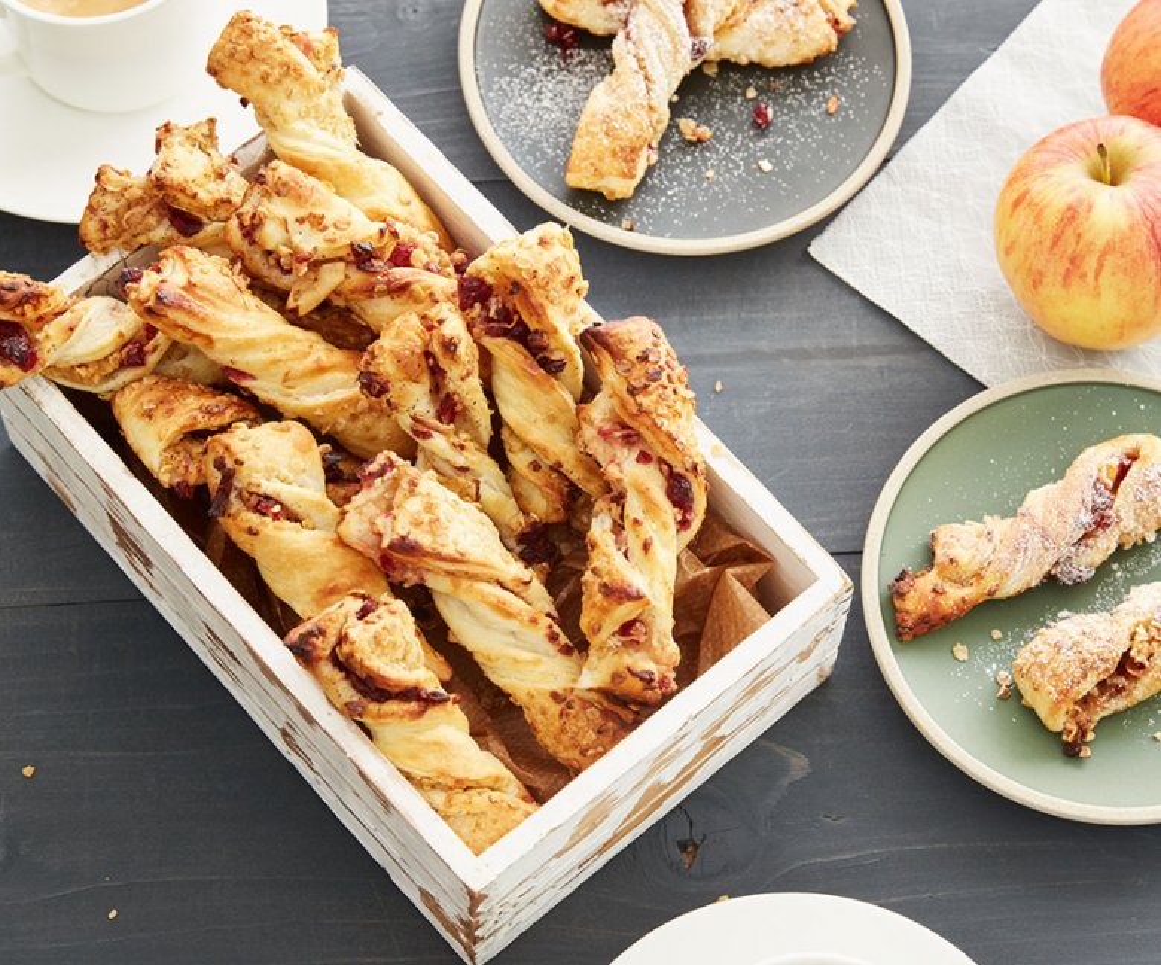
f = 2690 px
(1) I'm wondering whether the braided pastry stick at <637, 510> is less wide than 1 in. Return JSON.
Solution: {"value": false}
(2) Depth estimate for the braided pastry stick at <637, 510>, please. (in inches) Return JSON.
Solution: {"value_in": 39.6}
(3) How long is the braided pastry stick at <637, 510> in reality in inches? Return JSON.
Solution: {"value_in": 5.6}
